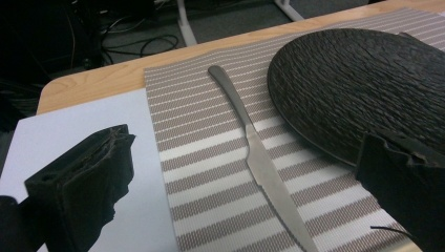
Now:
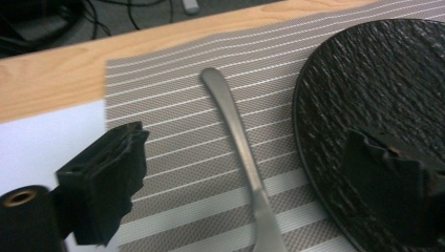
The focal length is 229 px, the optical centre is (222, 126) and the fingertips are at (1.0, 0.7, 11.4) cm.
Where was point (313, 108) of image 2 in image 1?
[281, 79]
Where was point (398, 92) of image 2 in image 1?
[338, 70]
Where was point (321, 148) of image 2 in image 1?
[287, 98]
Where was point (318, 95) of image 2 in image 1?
[285, 72]
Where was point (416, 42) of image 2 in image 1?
[349, 41]
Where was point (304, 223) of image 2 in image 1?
[280, 143]
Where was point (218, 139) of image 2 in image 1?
[222, 104]
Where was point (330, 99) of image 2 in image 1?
[292, 74]
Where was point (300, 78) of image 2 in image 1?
[272, 62]
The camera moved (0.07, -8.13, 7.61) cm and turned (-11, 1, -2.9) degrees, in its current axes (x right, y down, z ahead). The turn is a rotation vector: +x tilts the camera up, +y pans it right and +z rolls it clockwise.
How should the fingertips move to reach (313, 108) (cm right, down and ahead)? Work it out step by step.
In image 1: (281, 79)
Lens distortion: small
Without the rotation = (281, 79) rotated by (11, -1, 2.9) degrees = (284, 34)
Shift in y = 34 - 108 = -74 px
Pixels from centre = 34 - 126 = -92 px
Depth = (focal length * move down - pixels from centre * move ahead) / shift = (229 * (-8.13) - (-92) * 7.61) / (-74) = (-1861.77 - (-700.12)) / (-74) = -1161.65 / (-74) = 15.7 cm
Right of the camera = (x - centre x) * depth / focal length = (313 - 222) * 15.7 / 229 = 6.2 cm
Down from the camera = (y - centre y) * depth / focal length = (108 - 126) * 15.7 / 229 = -1.2 cm
From the fingertips = (right, down, depth) - fingertips = (6.2, -1.2, 15.7) - (1.0, 0.7, 11.4) = (5.2, -1.9, 4.3) cm
Would closing now pinch that exact spot? no
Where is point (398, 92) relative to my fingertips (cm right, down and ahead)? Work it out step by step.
In image 1: (338, 70)
Lens distortion: small
Without the rotation = (338, 70) rotated by (11, -1, 2.9) degrees = (344, 28)
Shift in y = 28 - 92 = -64 px
Pixels from centre = 28 - 126 = -98 px
Depth = (focal length * move down - pixels from centre * move ahead) / shift = (229 * (-8.13) - (-98) * 7.61) / (-64) = (-1861.77 - (-745.78)) / (-64) = -1115.99 / (-64) = 17.4 cm
Right of the camera = (x - centre x) * depth / focal length = (398 - 222) * 17.4 / 229 = 13.4 cm
Down from the camera = (y - centre y) * depth / focal length = (92 - 126) * 17.4 / 229 = -2.6 cm
From the fingertips = (right, down, depth) - fingertips = (13.4, -2.6, 17.4) - (1.0, 0.7, 11.4) = (12.4, -3.3, 6.0) cm
Would closing now pinch that exact spot? no
